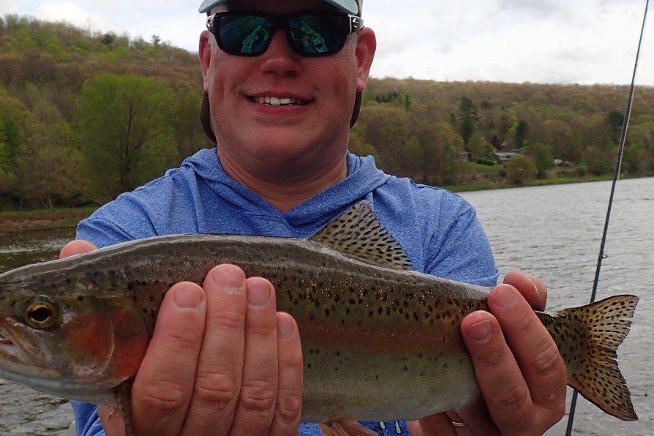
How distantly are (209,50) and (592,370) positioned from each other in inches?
88.9

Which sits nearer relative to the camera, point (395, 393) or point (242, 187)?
point (395, 393)

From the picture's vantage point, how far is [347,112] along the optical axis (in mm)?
3230

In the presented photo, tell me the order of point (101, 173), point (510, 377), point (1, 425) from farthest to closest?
point (101, 173), point (1, 425), point (510, 377)

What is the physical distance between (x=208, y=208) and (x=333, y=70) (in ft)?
2.80

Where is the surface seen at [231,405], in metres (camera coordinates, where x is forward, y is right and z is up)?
(1.93, -0.27, -0.54)

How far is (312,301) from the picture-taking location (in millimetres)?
2256

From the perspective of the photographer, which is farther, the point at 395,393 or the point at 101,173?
the point at 101,173

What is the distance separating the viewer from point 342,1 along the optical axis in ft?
10.0

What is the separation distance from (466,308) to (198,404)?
1.04 m

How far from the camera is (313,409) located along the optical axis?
2220mm

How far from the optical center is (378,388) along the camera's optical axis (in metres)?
2.33

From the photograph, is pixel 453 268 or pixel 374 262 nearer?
pixel 374 262

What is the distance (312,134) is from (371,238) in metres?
0.71

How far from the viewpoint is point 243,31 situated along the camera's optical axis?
311cm

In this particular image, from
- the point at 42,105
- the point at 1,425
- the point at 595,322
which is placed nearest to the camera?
the point at 595,322

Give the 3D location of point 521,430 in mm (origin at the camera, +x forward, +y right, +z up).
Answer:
(2429, 677, -743)

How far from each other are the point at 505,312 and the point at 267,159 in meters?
1.29

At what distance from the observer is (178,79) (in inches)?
3127

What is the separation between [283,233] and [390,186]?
2.05 ft

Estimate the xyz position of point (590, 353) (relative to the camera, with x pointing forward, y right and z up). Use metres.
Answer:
(2.80, 1.04, -0.54)

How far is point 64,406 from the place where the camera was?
11.1 metres

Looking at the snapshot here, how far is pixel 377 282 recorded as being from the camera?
2406mm
